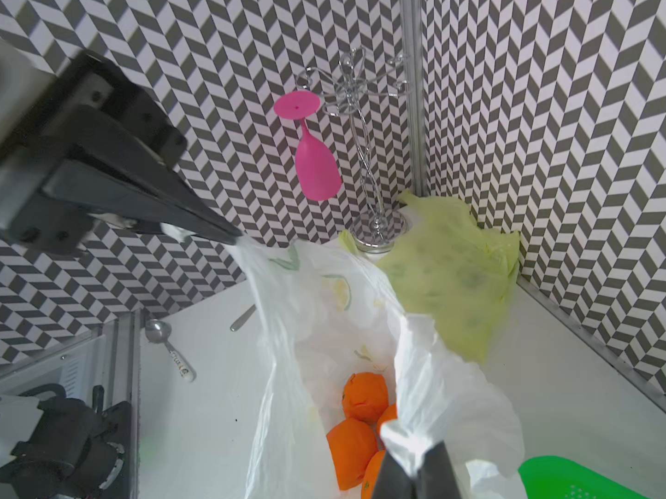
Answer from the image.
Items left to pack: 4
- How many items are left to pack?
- 4 items
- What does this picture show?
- Robot-style grippers are holding open a white plastic bag containing orange objects on a white surface in front of patterned walls.
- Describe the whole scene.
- Grippers hold open a thin white plastic bag with several orange objects inside, above a white surface. Behind it are a yellow-green bag and a shiny metal stand with a pink glass-shaped item hanging from it. The walls have a black, grey and white geometric pattern, and a spoon lies on the left.
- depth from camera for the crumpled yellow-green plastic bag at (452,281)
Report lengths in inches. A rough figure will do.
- around 23 inches
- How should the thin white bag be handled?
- Gently, by its rim, without tearing it
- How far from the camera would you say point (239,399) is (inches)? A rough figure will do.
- around 22 inches
